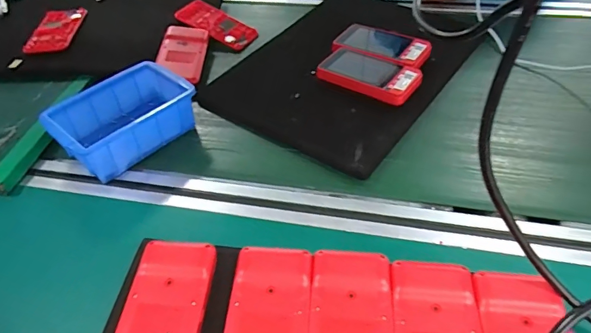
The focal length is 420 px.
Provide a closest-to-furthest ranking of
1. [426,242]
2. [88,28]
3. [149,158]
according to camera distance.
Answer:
[426,242], [149,158], [88,28]

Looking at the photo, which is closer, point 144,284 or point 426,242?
point 144,284

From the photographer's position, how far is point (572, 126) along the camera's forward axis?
1.645ft

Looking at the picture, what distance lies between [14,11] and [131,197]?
0.47m

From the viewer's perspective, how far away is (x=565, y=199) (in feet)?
1.39

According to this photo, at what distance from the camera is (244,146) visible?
0.49 metres

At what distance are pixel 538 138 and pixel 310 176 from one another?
0.27 metres

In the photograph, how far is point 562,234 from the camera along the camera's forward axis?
15.56 inches

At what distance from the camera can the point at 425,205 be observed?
42.0 cm

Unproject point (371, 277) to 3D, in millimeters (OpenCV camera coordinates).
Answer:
(60, 89, 333)

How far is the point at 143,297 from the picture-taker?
0.33m

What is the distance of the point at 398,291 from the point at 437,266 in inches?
1.57

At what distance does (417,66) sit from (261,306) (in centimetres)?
37.8

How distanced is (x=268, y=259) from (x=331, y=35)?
384mm

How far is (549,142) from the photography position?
48.2 centimetres

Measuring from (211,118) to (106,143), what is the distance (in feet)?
0.45

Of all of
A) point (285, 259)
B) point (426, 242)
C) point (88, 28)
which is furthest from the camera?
point (88, 28)

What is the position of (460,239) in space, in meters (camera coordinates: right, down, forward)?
(0.151, 0.067, 0.385)

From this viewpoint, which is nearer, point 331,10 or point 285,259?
point 285,259

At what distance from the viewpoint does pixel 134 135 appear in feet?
1.44

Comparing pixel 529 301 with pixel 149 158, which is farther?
pixel 149 158

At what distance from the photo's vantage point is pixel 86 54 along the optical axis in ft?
2.20

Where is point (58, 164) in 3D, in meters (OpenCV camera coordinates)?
(-0.275, -0.002, 0.474)
